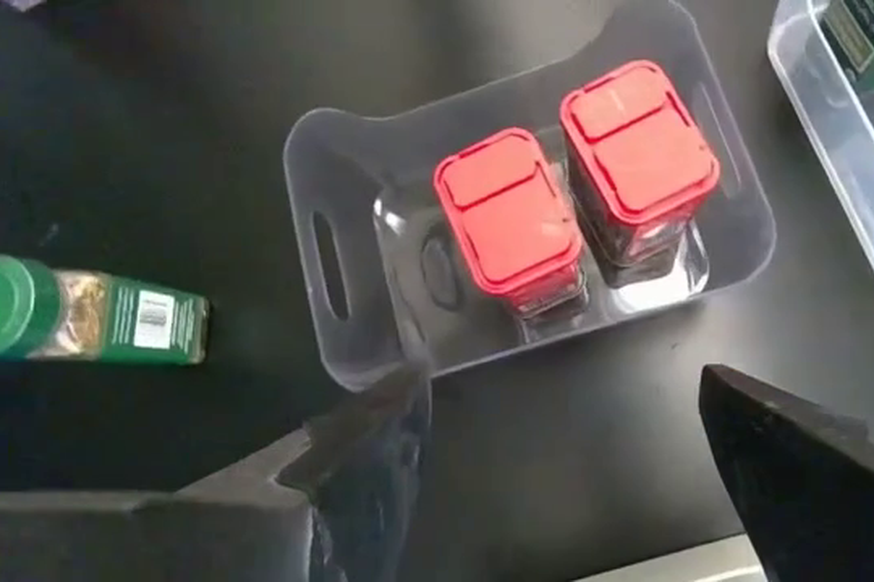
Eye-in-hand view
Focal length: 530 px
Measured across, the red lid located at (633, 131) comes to 0.049 m.
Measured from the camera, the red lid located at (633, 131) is 0.225 m away.
